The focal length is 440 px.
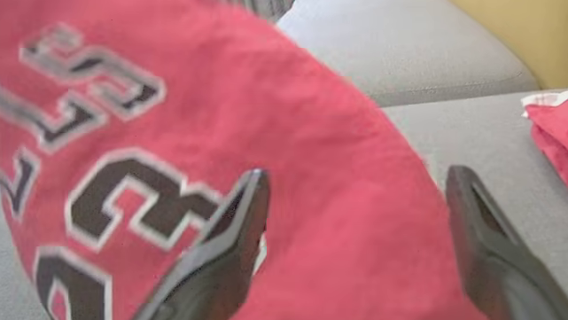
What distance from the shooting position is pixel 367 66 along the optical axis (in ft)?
2.288

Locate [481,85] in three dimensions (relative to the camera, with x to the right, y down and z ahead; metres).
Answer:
(0.294, -0.112, 0.614)

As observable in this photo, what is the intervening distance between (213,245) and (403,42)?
2.453 feet

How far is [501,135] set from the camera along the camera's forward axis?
1.187 ft

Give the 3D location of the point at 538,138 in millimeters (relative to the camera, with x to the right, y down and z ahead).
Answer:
(192, -16, 305)

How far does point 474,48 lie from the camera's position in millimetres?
702

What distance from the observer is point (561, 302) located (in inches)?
2.53

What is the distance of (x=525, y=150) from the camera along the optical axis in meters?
0.331

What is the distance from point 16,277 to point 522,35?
0.783 meters

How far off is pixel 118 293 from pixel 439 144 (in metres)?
0.286

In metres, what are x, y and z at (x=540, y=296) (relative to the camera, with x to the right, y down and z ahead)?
(0.041, 0.022, 0.065)

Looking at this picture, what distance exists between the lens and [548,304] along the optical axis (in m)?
0.064

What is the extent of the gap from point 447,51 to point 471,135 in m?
0.372

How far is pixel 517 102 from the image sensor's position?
1.415 feet

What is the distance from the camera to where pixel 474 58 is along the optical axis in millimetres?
659

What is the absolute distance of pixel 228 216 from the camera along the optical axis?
9.6 cm
